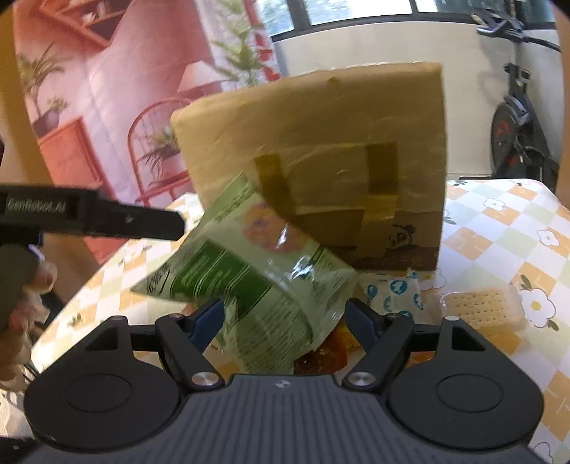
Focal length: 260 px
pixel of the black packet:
Not in frame
